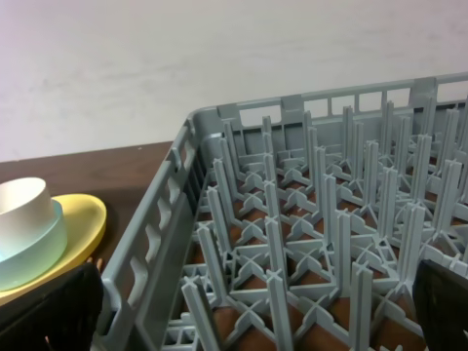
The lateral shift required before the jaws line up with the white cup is 9 inches left.
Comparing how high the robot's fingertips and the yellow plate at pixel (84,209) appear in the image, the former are lower.
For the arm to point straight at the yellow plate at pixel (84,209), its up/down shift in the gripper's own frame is 6 inches down.
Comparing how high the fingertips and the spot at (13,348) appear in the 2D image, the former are higher.
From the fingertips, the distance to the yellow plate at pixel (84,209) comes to 16 inches.
